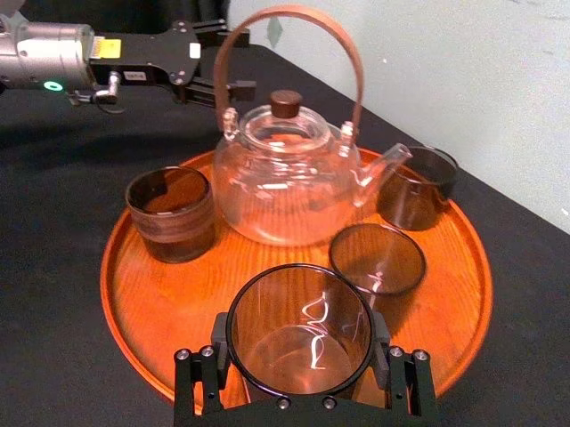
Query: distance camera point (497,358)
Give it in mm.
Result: 251 mm or so.
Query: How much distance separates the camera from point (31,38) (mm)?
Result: It's about 299 mm away.
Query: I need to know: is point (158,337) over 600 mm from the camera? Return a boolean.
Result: false
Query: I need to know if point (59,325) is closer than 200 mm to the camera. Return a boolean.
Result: false
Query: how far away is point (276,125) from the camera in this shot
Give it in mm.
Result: 299 mm.
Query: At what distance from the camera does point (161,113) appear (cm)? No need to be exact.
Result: It's 55 cm away.
